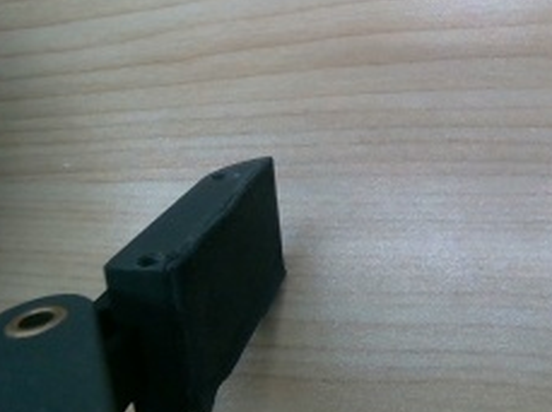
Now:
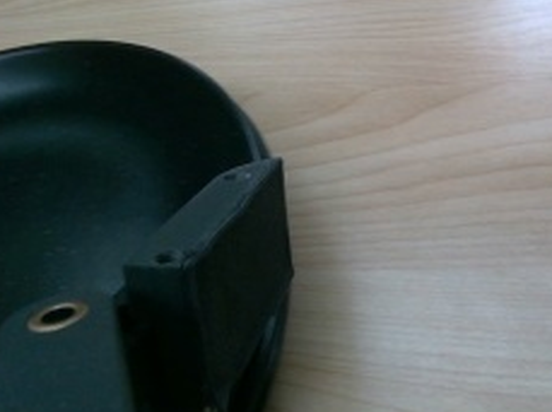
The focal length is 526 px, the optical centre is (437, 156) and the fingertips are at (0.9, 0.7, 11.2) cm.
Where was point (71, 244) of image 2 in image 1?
out of view
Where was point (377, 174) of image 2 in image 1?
[143, 40]
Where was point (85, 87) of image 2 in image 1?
out of view
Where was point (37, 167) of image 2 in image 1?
out of view
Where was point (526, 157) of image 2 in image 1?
[373, 21]
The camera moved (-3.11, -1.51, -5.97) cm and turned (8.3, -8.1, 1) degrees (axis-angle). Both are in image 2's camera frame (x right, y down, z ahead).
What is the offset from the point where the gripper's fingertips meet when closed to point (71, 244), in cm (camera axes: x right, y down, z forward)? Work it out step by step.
In image 1: out of view, so can't triangulate
Estimated depth ~ 18.9 cm
Right of the camera ~ -13.3 cm
Down from the camera ~ 3.2 cm
Offset = (right, down, depth) - fingertips = (-13.3, 3.2, 18.9) - (0.9, 0.7, 11.2) = (-14.2, 2.5, 7.7) cm
Would closing now pinch that exact spot? no
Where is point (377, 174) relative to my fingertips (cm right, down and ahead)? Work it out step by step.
In image 1: (143, 40)
Lens distortion: small
Corrected for the turn = (143, 40) rotated by (-8.3, 8.1, -1) degrees = (237, 127)
Parallax in x = 237 - 377 = -140 px
Pixels from centre = 237 - 437 = -200 px
Depth = (focal length * move right - pixels from centre * move ahead) / parallax = (526 * (-3.11) - (-200) * (-5.97)) / (-140) = (-1635.86 - 1194) / (-140) = -2829.86 / (-140) = 20.2 cm
Right of the camera = (x - centre x) * depth / focal length = (377 - 437) * 20.2 / 526 = -2.3 cm
Down from the camera = (y - centre y) * depth / focal length = (174 - 156) * 20.2 / 526 = 0.7 cm
Offset = (right, down, depth) - fingertips = (-2.3, 0.7, 20.2) - (0.9, 0.7, 11.2) = (-3.2, 0.0, 9.0) cm
Would closing now pinch that exact spot? no
